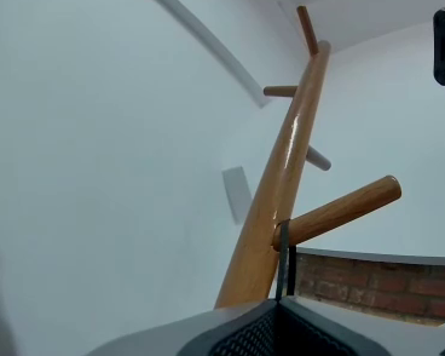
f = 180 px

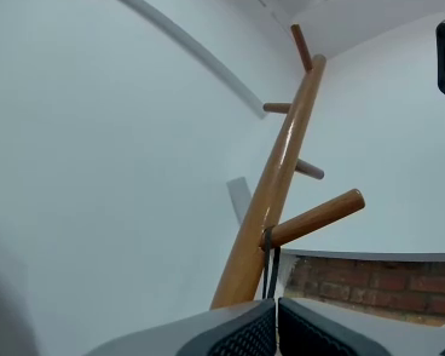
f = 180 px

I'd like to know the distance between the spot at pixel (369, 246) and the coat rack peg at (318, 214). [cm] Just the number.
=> 41.9
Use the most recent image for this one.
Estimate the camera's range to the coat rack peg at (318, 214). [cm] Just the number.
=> 10.9
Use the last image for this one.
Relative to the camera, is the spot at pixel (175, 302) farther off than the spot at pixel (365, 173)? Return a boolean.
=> true
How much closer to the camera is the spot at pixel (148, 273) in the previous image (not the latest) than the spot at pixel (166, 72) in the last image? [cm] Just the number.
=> 26.1
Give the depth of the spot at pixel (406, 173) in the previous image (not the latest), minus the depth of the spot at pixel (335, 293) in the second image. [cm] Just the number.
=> -8.0
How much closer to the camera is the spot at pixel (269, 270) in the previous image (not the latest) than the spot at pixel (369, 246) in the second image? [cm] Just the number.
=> 23.8
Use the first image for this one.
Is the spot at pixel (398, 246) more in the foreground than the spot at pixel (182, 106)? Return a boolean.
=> true
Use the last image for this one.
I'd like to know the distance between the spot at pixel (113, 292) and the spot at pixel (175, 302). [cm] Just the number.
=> 22.0
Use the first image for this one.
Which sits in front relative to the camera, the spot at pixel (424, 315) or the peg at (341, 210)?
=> peg at (341, 210)
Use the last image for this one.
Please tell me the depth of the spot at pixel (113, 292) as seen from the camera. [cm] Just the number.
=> 50.5
